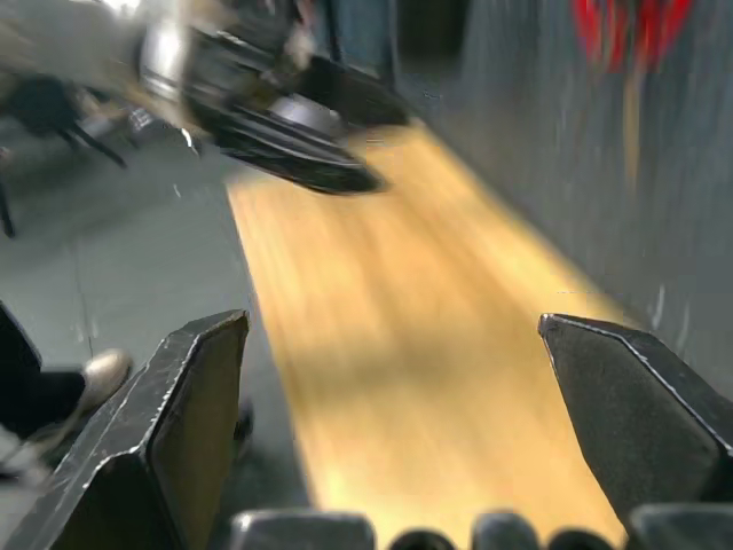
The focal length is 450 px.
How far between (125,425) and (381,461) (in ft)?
0.962

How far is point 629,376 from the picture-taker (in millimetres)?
74

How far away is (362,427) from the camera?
347mm

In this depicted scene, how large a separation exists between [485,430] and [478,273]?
0.540 feet

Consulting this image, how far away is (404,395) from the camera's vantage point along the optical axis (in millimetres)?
362

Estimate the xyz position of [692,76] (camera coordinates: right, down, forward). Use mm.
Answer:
(189, -113, 256)

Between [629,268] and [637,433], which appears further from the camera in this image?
[629,268]

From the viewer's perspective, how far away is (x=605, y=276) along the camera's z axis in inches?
14.70

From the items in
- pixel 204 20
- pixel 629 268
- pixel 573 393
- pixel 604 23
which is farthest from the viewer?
pixel 629 268

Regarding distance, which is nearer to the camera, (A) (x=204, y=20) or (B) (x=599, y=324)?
(B) (x=599, y=324)

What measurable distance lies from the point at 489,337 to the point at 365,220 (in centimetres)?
21.1

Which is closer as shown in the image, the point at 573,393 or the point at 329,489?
the point at 573,393

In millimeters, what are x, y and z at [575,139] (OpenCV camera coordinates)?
(171, -108, 359)

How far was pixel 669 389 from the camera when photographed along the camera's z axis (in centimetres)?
6.6

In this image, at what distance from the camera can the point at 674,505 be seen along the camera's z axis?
2.52 inches

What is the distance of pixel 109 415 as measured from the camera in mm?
63

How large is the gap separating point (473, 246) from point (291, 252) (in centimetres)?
19.8

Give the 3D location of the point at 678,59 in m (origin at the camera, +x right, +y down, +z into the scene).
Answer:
(0.184, -0.125, 0.259)

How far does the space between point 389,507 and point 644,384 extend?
272 millimetres

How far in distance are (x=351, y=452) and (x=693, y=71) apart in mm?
325

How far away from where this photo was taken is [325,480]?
32.1 cm

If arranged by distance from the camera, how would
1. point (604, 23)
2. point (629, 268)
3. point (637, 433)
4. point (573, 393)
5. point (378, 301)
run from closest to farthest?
point (637, 433), point (573, 393), point (604, 23), point (629, 268), point (378, 301)

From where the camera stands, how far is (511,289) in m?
0.429
